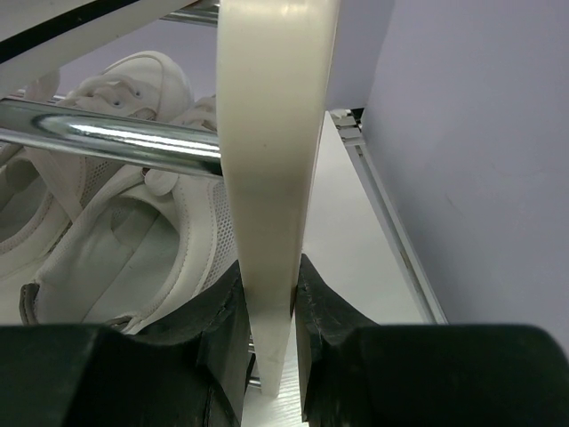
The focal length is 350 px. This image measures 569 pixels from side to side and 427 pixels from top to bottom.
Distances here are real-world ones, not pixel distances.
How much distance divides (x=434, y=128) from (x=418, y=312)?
0.715 ft

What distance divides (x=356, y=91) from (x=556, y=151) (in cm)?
32.5

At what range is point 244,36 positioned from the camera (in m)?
0.058

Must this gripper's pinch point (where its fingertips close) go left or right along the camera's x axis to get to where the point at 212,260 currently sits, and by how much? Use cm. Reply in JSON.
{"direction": "left", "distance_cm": 4.0}

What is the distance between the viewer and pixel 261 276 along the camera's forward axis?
103 millimetres

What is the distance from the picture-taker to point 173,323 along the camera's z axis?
0.075 m

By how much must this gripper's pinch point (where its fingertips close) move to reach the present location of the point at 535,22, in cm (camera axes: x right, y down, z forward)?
(19.8, -16.8, 11.9)

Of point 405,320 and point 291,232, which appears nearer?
point 291,232

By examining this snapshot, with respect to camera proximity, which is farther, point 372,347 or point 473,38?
point 473,38

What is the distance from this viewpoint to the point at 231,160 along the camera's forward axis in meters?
0.071

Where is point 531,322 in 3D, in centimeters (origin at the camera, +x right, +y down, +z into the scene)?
(22.2, 9.7, 31.5)

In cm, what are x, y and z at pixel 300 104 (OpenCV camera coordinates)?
(0.2, -2.0, 6.3)

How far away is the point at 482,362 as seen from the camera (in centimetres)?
3.2

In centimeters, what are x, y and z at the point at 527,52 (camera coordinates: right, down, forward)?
(19.4, -13.2, 27.9)

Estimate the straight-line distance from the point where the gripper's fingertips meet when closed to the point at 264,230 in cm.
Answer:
6.4

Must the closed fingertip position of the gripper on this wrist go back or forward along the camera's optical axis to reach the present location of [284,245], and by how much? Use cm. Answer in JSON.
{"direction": "back", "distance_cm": 5.8}

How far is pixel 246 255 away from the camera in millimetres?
96

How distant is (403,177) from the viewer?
489mm

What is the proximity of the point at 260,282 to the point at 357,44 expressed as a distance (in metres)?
0.469

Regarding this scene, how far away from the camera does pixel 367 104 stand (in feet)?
1.832

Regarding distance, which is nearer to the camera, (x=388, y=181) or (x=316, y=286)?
(x=316, y=286)

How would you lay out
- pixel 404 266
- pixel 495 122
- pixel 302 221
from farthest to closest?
pixel 404 266 → pixel 495 122 → pixel 302 221

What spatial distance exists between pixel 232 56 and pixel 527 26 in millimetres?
320

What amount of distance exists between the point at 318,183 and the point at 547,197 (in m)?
0.281

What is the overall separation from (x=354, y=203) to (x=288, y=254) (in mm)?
412

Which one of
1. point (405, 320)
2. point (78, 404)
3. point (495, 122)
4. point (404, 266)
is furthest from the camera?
point (404, 266)

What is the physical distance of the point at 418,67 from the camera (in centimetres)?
42.0
